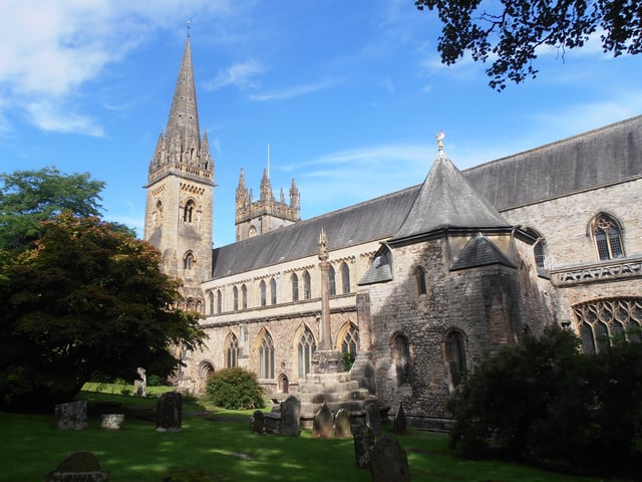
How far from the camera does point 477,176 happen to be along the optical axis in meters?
29.3

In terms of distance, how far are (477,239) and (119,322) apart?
41.5ft

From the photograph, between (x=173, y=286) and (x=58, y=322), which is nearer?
(x=58, y=322)

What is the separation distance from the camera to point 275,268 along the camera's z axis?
36125 mm

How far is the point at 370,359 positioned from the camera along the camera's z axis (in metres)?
19.3

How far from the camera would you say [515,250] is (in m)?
18.5

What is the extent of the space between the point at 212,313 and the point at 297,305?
11.2 m

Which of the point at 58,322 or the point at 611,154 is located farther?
the point at 611,154

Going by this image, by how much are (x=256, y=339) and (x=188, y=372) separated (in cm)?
779

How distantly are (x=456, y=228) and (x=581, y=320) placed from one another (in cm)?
801

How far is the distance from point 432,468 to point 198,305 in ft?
112

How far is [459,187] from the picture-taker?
20.5 m

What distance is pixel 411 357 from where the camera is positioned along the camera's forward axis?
1817cm

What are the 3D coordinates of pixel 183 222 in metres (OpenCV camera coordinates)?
(-12.11, -1.63, 42.28)

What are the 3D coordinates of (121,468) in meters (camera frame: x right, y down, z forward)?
(-3.47, 3.96, 8.38)

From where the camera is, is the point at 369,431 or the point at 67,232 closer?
the point at 369,431

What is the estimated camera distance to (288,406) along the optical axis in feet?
47.1

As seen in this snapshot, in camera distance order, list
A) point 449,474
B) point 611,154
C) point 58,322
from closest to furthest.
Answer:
1. point 449,474
2. point 58,322
3. point 611,154

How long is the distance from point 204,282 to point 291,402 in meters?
29.3

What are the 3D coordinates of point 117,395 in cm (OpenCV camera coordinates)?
(-1172, 888, 2777)

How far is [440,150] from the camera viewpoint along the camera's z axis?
21188 mm

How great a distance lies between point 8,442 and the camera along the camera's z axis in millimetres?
10445

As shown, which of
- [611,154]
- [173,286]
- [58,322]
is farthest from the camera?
[611,154]
